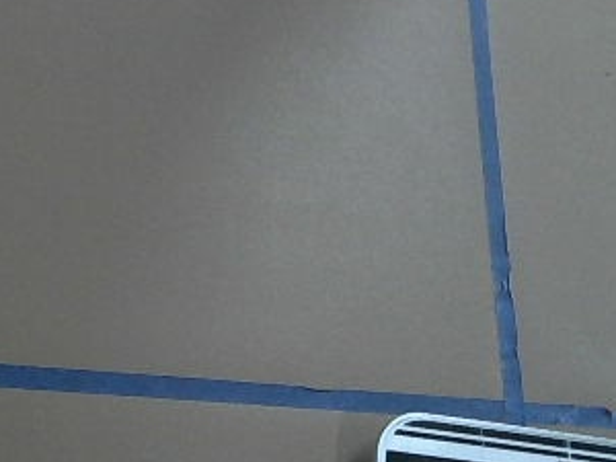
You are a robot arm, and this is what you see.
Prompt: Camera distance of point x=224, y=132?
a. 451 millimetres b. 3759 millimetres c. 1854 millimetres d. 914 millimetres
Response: a

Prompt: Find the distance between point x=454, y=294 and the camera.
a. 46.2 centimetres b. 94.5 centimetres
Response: a

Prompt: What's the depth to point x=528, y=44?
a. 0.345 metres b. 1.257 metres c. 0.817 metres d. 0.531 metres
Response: d

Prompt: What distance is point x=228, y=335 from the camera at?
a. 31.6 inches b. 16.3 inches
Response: b

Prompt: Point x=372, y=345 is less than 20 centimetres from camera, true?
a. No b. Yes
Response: a

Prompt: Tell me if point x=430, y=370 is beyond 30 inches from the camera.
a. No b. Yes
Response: a

